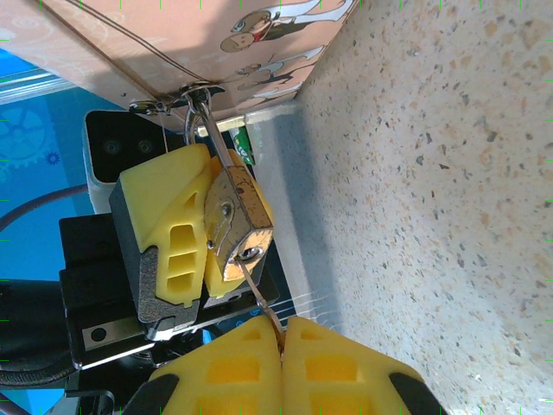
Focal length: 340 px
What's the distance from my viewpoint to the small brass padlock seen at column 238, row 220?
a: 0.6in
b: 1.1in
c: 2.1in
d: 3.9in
d: 3.9in
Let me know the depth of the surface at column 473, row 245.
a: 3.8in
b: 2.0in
a: 3.8in
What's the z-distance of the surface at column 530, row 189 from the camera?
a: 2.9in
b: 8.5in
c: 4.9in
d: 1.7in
a: 2.9in
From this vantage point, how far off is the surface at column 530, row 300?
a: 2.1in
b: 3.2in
b: 3.2in
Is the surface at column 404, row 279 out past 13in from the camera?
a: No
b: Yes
a: No
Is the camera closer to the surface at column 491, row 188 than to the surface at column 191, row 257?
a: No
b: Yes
b: Yes
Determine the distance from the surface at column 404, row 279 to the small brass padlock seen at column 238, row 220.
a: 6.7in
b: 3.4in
b: 3.4in
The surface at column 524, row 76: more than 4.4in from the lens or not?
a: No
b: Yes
a: No
